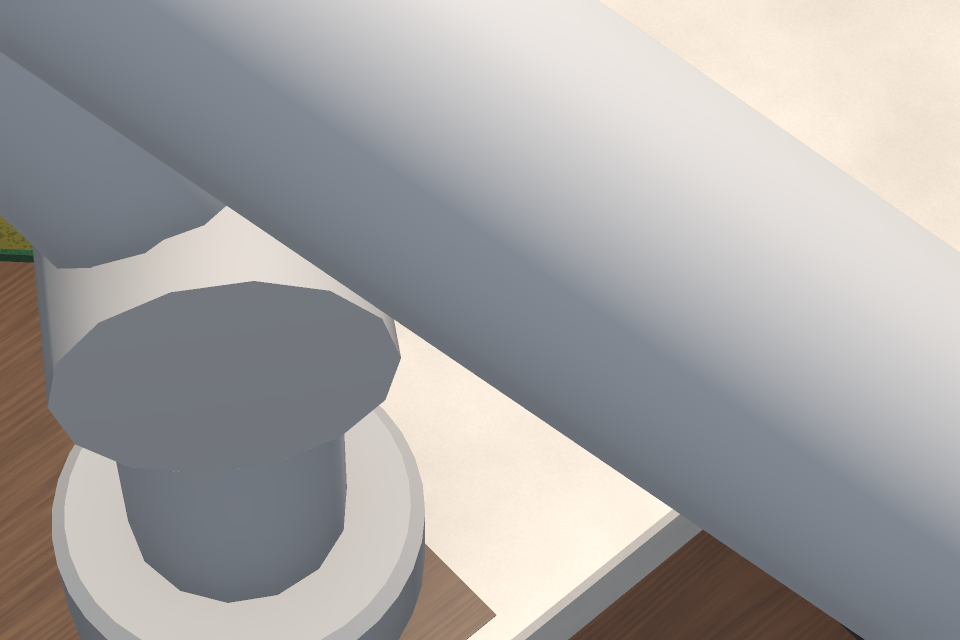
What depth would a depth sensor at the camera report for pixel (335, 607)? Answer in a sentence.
Along the camera's viewing axis, pixel (335, 607) is 0.680 meters out.
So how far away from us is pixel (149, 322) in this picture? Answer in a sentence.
Relative to the camera, pixel (149, 322) sits at a depth of 0.536 meters.
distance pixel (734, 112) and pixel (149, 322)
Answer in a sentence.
The direct distance between pixel (734, 112) and pixel (149, 322) works out to 0.187 meters.
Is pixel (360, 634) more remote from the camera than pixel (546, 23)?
Yes.
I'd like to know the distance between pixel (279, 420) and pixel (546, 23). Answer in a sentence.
The distance from pixel (279, 420) to pixel (546, 23) is 0.220 meters.
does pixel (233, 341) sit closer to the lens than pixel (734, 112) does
No.
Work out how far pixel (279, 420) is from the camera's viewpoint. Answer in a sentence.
Along the camera's viewing axis, pixel (279, 420) is 0.579 meters out.
